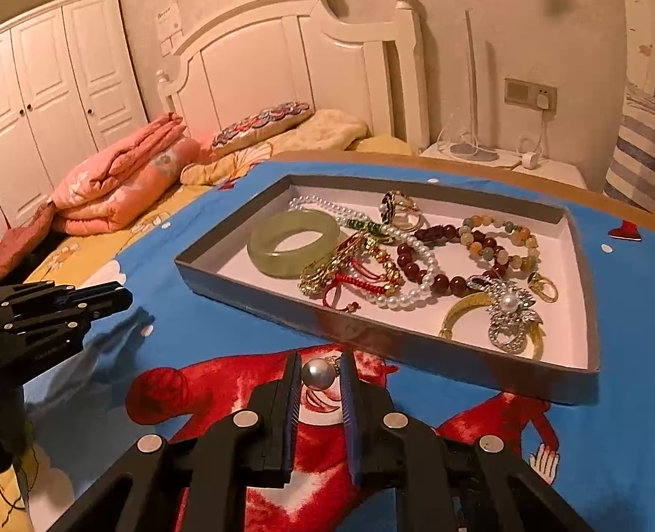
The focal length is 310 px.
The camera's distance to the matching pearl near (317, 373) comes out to 5 inches.
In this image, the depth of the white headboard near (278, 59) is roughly 42 inches.
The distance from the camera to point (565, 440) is 4 inches.
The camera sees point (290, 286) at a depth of 9 inches.
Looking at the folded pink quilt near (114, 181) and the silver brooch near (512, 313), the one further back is the folded pink quilt.
